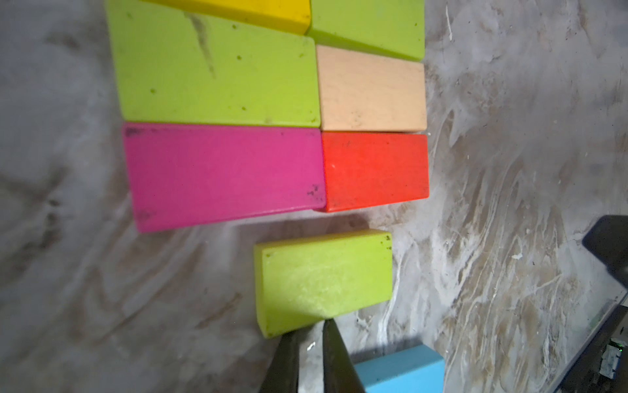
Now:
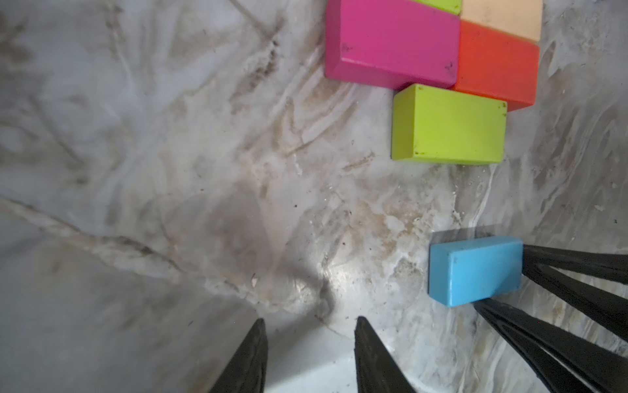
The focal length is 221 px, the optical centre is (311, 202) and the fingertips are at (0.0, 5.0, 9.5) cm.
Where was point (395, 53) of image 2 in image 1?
[230, 198]
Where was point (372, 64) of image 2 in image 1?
[195, 220]
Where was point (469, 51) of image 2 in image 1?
[339, 165]
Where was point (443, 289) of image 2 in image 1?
out of view
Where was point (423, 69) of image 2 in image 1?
[276, 203]
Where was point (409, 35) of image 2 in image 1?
[249, 170]
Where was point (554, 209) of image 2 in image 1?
[472, 274]
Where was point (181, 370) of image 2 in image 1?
out of view
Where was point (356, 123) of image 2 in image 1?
[208, 266]
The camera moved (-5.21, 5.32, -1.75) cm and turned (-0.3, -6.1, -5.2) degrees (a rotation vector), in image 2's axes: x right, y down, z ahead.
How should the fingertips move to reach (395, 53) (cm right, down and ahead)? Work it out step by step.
Same point in image 1: (230, 198)
Lens distortion: small
Corrected for the turn = (230, 198) rotated by (0.3, 6.1, 5.2) degrees = (256, 191)
Shift in x = 256 − 395 = -139 px
Pixels from centre = 256 − 311 = -55 px
Depth = (focal length × move right − pixels from centre × move ahead) / shift = (221 × (-5.21) − (-55) × (-1.75)) / (-139) = (-1151.41 − 96.25) / (-139) = -1247.66 / (-139) = 9.0 cm
Right of the camera ≈ 3.4 cm
Down from the camera ≈ -5.7 cm
Offset = (right, down, depth) − fingertips = (3.4, -5.7, 9.0) − (0.0, 5.0, 9.5) = (3.4, -10.7, -0.5) cm
Is that point where the fingertips would close? no
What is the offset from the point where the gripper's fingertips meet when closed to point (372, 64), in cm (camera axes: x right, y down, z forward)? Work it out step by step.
Same point in image 1: (195, 220)
Lens distortion: small
Corrected for the turn = (195, 220) rotated by (0.3, 6.1, 5.2) degrees = (223, 209)
Shift in x = 223 − 372 = -149 px
Pixels from centre = 223 − 311 = -88 px
Depth = (focal length × move right − pixels from centre × move ahead) / shift = (221 × (-5.21) − (-88) × (-1.75)) / (-149) = (-1151.41 − 154) / (-149) = -1305.41 / (-149) = 8.8 cm
Right of the camera ≈ 2.4 cm
Down from the camera ≈ -5.1 cm
Offset = (right, down, depth) − fingertips = (2.4, -5.1, 8.8) − (0.0, 5.0, 9.5) = (2.4, -10.1, -0.7) cm
Is that point where the fingertips would close? no
